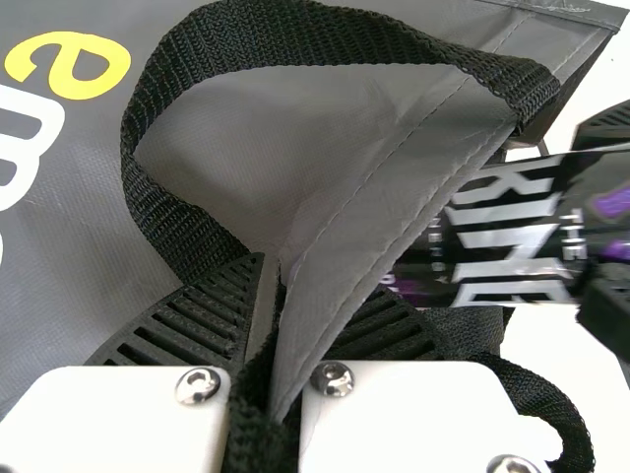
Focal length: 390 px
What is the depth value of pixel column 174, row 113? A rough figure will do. About 204 mm.
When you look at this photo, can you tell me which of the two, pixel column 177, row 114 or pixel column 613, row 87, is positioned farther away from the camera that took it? My answer is pixel column 613, row 87.
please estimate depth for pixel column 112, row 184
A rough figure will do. 187 mm, roughly.
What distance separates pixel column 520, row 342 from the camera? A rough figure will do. It's about 394 mm away.
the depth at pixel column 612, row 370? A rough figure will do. Maybe 412 mm.
